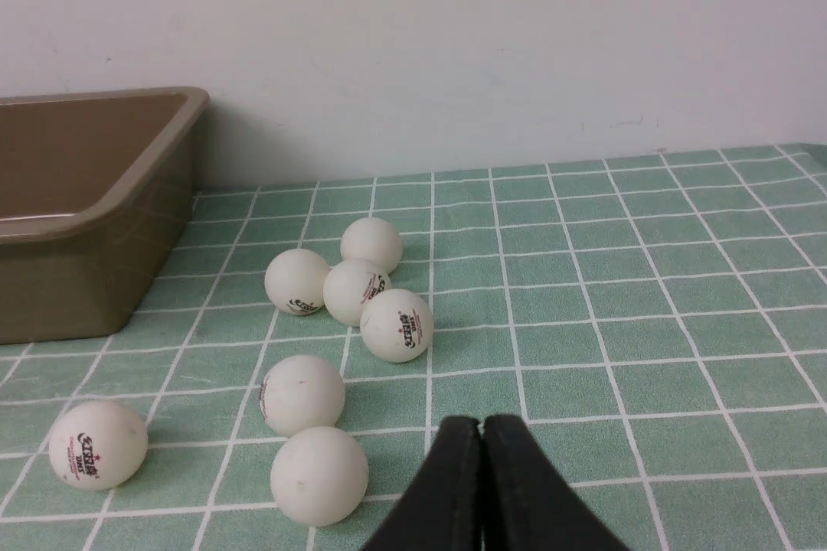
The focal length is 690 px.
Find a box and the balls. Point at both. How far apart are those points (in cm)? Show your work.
Box: pixel (47, 282), depth: about 38.8 cm
Balls: pixel (396, 325), depth: about 36.1 cm
Gap in the image plane: about 19.7 cm
Depth gap = 38.8 - 36.1 = 2.7 cm
Total distance = sqrt(gap in the image plane^2 + depth gap^2) = sqrt(19.7^2 + 2.7^2) = 19.9 cm
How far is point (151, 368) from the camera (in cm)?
39.3
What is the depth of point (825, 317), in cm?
39.2
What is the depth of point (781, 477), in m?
0.30
